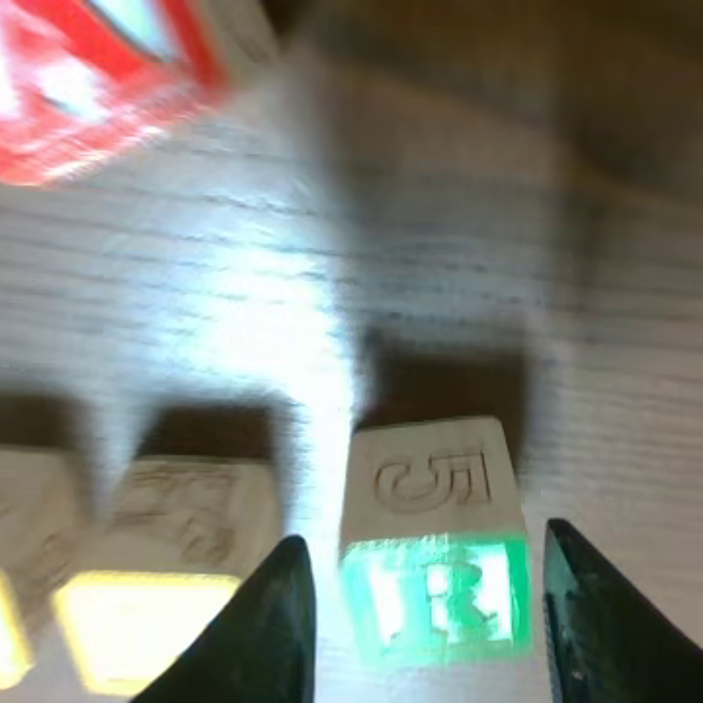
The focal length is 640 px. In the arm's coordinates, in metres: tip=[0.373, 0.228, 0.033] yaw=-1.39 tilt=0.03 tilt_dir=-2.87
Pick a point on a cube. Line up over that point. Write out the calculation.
Cube: at (436, 543)
Where the gripper would land: (408, 573)
Gap right in the image ~ 0.004 m
Gap up in the image ~ 0.005 m
Image right, in the arm's axes = (cos(yaw), sin(yaw)) = (cos(-1.39), sin(-1.39)) = (0.180, -0.984)
Image up, in the arm's axes = (-sin(yaw), cos(yaw)) = (0.984, 0.180)
Move = gap right * image right + gap up * image up = 0.004 * (0.180, -0.984) + 0.005 * (0.984, 0.180) = (0.006, -0.003) m
Goal = tip + move = (0.373, 0.228) + (0.006, -0.003) = (0.379, 0.225) m
Distance to move = sqrt(0.006**2 + (-0.003)**2) = 0.007 m
Lined up before moving (within 0.02 m)? 0.007 < 0.02, so yes
